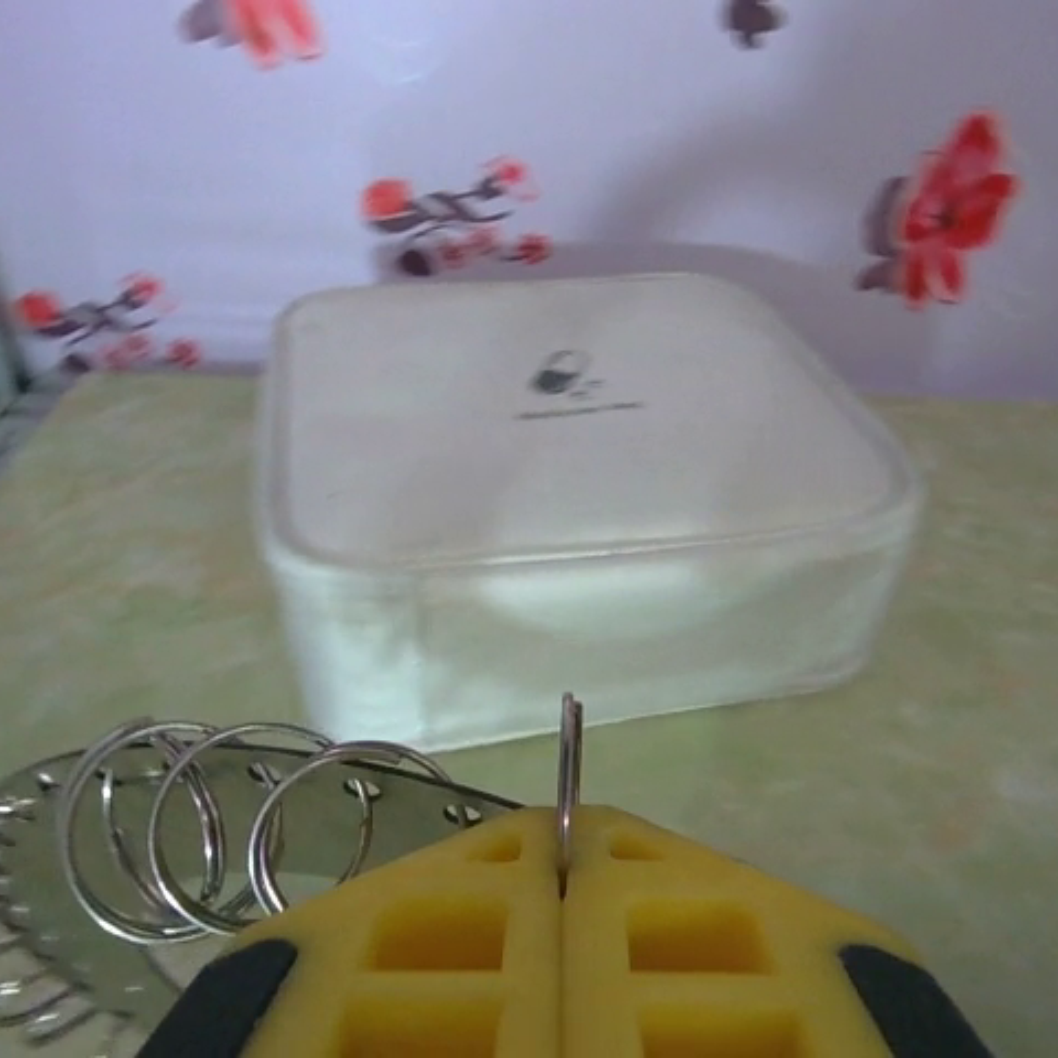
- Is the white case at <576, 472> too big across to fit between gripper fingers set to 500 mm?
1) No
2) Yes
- 1
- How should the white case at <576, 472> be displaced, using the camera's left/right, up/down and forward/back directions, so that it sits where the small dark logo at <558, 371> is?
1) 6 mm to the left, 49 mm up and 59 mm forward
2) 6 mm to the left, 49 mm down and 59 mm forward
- 1
